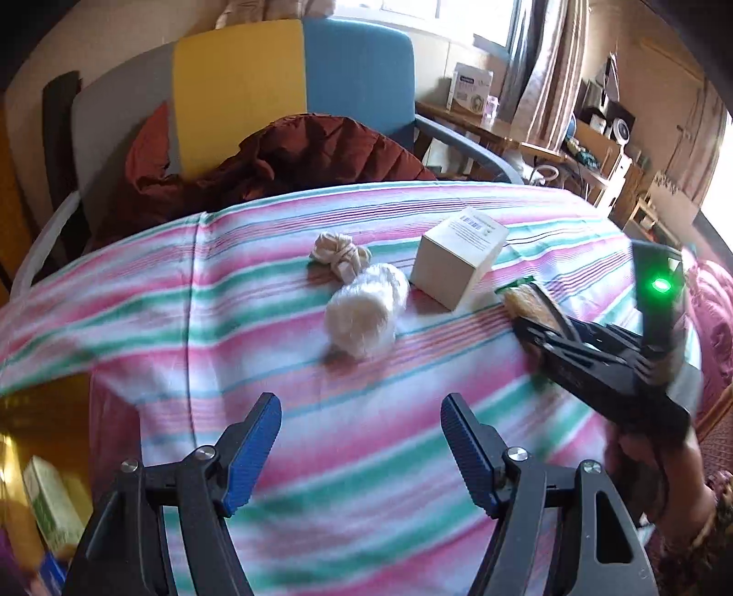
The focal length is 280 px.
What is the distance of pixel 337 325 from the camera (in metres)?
0.179

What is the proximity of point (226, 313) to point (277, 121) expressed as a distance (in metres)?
0.425

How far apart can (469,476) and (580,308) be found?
29.0cm

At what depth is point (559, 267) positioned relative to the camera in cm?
29.2

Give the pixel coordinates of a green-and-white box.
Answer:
(53,509)

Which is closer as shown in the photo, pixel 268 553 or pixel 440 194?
pixel 268 553

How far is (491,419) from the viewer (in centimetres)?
17.0

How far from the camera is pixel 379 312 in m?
0.177

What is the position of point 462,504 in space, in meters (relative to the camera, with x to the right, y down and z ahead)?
(0.060, 0.109, 0.133)

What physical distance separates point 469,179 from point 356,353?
157.2 cm

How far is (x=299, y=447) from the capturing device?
0.489 feet

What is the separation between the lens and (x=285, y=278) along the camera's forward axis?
23.1 cm

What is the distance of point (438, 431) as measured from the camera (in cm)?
16.3

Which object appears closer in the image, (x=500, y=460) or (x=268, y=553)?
(x=500, y=460)

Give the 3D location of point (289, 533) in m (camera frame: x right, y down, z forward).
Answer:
(-0.039, 0.116, 0.117)

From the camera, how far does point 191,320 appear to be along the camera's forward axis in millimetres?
197

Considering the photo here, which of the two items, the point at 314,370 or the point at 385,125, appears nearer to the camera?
the point at 314,370

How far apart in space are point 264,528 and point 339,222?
0.929 ft
